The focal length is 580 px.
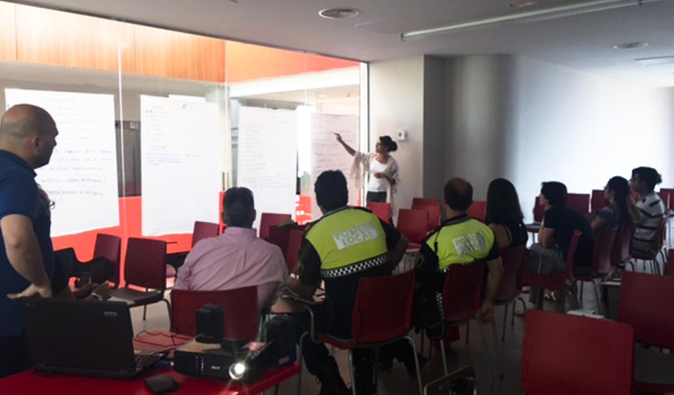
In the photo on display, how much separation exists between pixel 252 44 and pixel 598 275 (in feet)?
15.3

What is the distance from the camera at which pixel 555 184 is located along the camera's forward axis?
4898mm

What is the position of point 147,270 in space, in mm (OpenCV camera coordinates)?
(-1460, 558, 4421)

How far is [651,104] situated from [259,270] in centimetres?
1266

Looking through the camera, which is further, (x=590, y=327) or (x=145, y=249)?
(x=145, y=249)

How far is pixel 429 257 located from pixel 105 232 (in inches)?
145

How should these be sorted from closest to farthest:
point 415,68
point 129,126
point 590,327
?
point 590,327
point 129,126
point 415,68

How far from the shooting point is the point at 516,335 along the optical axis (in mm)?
4877

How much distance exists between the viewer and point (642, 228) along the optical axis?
238 inches

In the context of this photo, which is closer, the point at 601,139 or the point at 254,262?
the point at 254,262

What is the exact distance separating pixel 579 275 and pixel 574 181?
5725 mm

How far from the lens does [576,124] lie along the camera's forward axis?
10239 millimetres

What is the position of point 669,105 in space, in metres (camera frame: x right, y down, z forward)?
(7.62, -2.11, 13.34)

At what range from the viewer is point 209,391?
1.82m

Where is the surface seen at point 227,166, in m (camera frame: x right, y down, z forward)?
(-1.34, -0.39, 7.06)

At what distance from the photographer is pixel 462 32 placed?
6.61 meters

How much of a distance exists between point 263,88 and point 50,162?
9.53ft

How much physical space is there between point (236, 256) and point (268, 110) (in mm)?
4666

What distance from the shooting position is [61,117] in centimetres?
549

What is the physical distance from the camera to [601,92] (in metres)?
11.1

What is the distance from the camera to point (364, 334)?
3107 millimetres

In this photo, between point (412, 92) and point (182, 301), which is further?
point (412, 92)

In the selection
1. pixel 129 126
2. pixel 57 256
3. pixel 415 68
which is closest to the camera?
pixel 57 256
